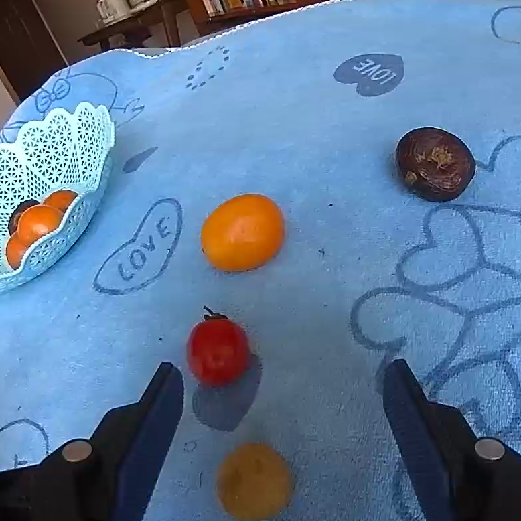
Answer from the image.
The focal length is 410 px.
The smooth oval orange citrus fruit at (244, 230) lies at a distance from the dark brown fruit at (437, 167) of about one hundred three millimetres.
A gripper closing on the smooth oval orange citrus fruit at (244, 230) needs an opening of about forty-five millimetres.
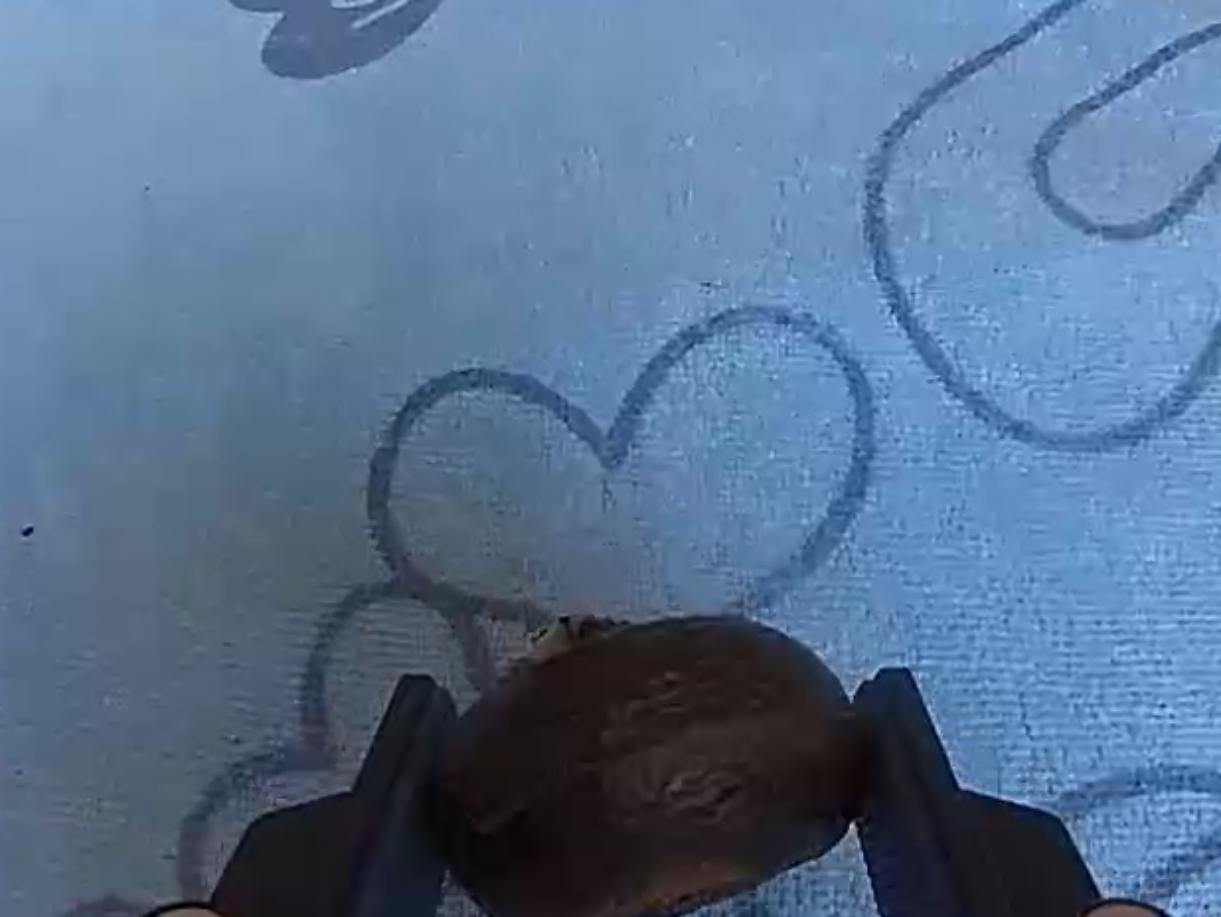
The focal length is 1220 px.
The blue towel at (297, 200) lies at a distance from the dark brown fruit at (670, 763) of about one hundred sixty millimetres.
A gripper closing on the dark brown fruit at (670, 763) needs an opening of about twenty-seven millimetres.
